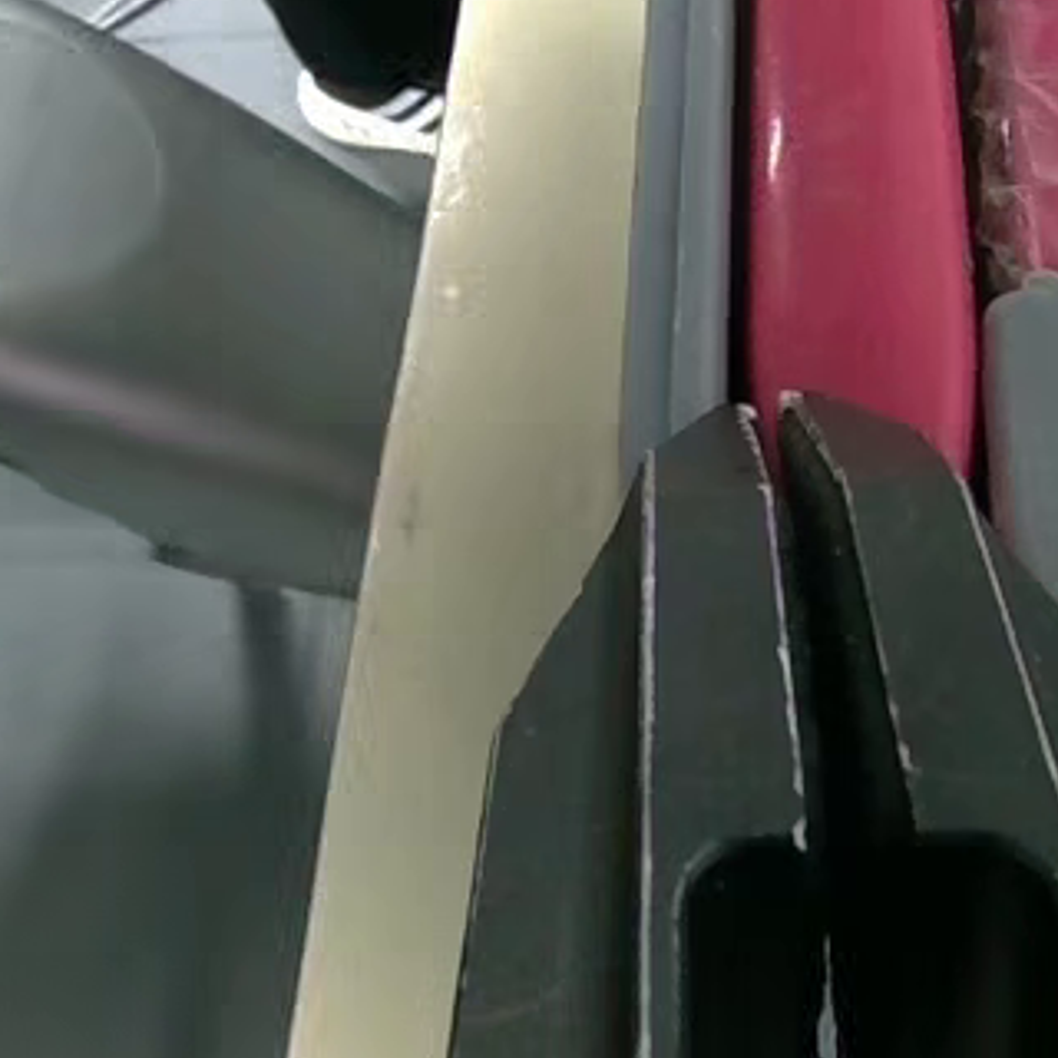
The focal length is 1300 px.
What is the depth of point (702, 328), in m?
0.114
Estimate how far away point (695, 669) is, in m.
0.064
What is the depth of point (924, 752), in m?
0.060
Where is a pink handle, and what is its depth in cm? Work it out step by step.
Location: (861, 289)
Opposite edges: (748, 183), (963, 183)
Size in the image = 963 - 748 = 215 px
Real size ≈ 1.9 cm
Depth = focal length · real size / size in the image = 1300 · 1.9 / 215 = 11.5 cm
